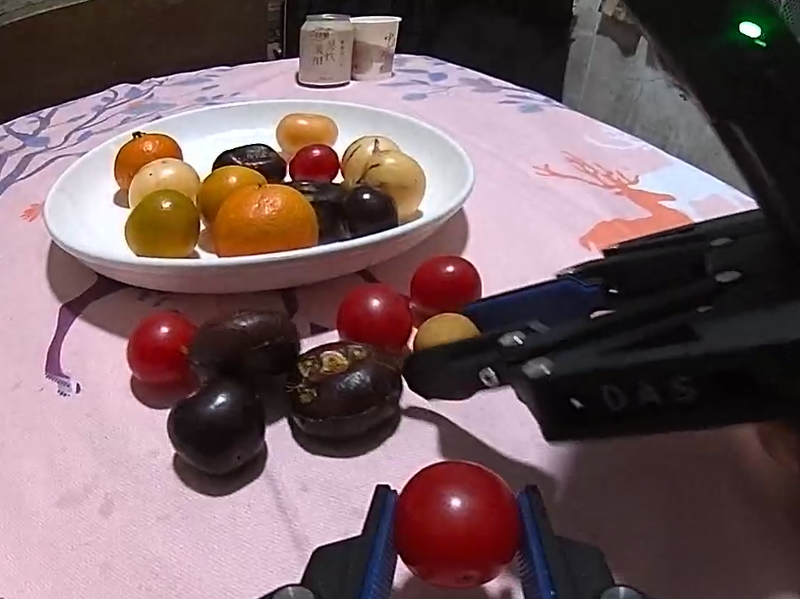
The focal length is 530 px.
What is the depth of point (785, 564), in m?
0.153
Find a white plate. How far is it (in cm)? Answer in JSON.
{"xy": [85, 217], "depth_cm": 24.2}
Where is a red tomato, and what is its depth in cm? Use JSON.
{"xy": [455, 528], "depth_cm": 10.4}
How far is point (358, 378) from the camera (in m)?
0.170
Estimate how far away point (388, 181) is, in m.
0.258
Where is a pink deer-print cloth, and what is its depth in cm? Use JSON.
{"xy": [28, 494], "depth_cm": 13.3}
